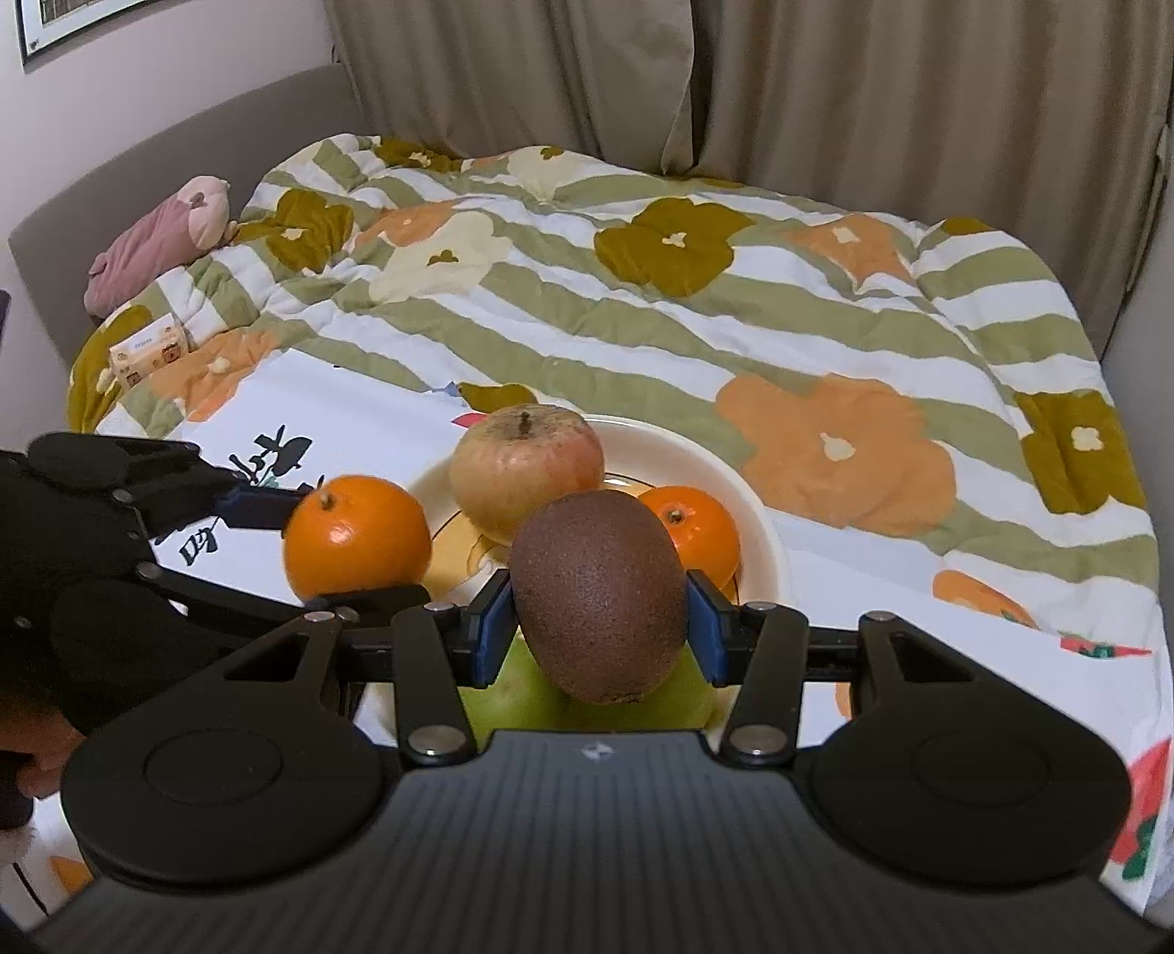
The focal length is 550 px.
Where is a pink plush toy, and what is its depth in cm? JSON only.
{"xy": [189, 223], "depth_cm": 81.3}
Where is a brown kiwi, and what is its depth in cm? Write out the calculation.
Location: (596, 574)
Endpoints: (517, 610), (685, 584)
Size in the image = √((685 - 517)² + (610 - 584)²) = 170 px
Real size ≈ 4.1 cm
Depth = focal length · real size / size in the image = 550 · 4.1 / 170 = 13.3 cm
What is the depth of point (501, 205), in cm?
100.1
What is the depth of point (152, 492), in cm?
13.8
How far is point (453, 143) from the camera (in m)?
1.386
